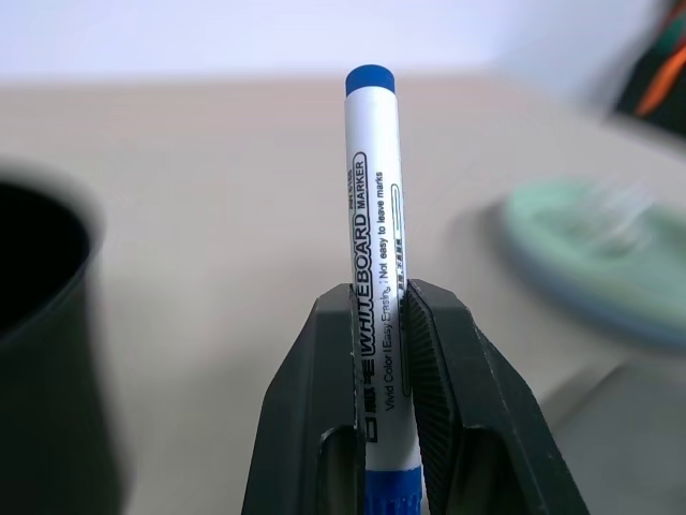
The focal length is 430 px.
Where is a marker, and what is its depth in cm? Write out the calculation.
Location: (372, 142)
Endpoints: (355, 292), (405, 289)
Apparent size = √((405 − 355)² + (292 − 289)²) = 50 px
Real size ≈ 1.1 cm
Depth = focal length × real size ÷ apparent size = 430 × 1.1 ÷ 50 = 9.5 cm
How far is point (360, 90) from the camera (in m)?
0.100
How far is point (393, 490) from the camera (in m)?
0.087
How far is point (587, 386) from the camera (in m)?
0.230
